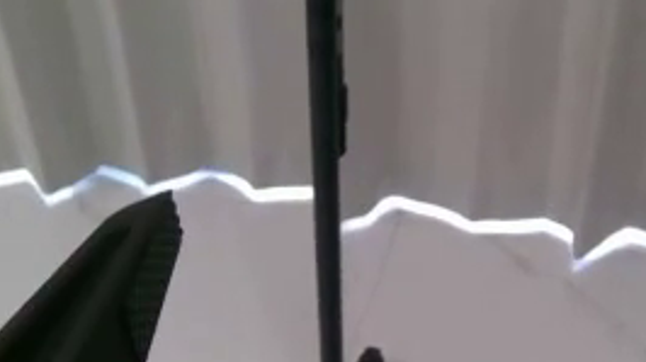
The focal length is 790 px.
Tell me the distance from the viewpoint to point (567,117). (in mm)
1325 millimetres or so.
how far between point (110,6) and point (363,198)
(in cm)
They're about 55.8 centimetres apart.
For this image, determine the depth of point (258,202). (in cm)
Maybe 150.0 centimetres.
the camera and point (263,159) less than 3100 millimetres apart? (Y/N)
Y
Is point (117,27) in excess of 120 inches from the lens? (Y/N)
N
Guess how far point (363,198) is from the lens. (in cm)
The depth is 146.0 centimetres.
